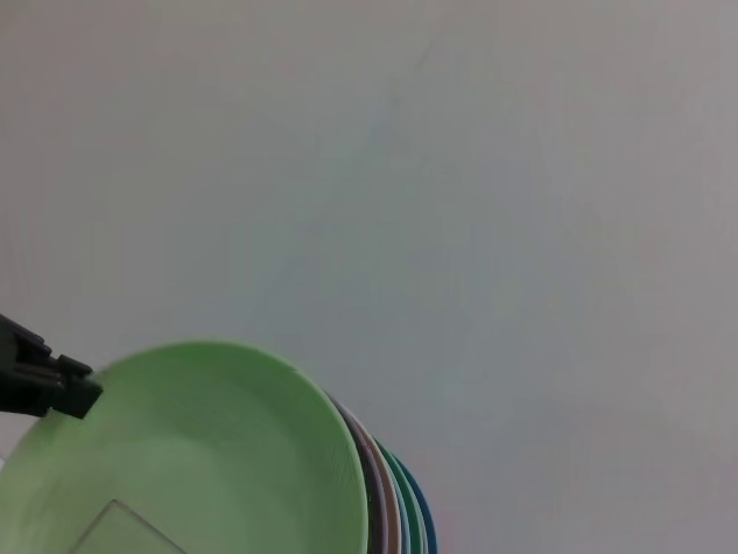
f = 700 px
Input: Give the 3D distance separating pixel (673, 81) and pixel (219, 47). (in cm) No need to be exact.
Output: 46 centimetres
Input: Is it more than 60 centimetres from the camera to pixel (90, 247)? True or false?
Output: True
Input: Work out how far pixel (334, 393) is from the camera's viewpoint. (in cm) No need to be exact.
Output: 63 centimetres
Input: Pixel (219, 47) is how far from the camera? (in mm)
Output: 773 millimetres
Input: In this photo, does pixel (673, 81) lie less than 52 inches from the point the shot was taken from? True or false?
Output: True
